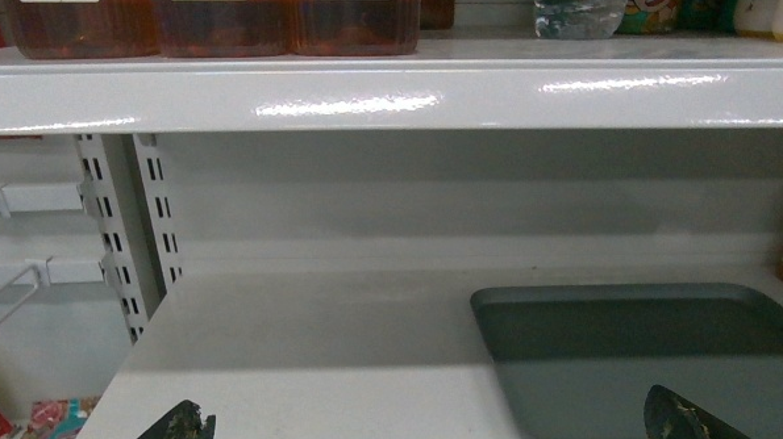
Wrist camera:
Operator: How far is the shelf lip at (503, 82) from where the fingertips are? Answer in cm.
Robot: 19.5 centimetres
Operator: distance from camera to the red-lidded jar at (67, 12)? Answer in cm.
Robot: 27.0 centimetres
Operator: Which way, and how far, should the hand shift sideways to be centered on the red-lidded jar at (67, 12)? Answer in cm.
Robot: left by 16.4 centimetres
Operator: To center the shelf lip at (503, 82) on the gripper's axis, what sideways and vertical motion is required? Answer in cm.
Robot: right by 5.2 centimetres, up by 2.9 centimetres
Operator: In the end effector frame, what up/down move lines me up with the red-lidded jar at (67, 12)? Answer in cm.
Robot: up by 5.6 centimetres
